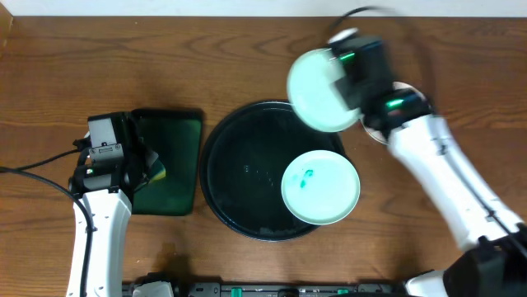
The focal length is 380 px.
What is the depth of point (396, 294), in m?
0.706
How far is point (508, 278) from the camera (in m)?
0.444
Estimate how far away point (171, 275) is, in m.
0.709
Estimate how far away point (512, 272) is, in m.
0.447
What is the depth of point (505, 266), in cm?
45.3
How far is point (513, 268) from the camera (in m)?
0.449
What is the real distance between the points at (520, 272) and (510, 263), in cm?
1.3
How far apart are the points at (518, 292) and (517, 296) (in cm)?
0.5
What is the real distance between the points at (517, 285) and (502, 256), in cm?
3.7
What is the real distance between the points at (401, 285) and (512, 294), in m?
0.274
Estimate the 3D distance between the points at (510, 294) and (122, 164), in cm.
52.9
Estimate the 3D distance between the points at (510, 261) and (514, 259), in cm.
0.6
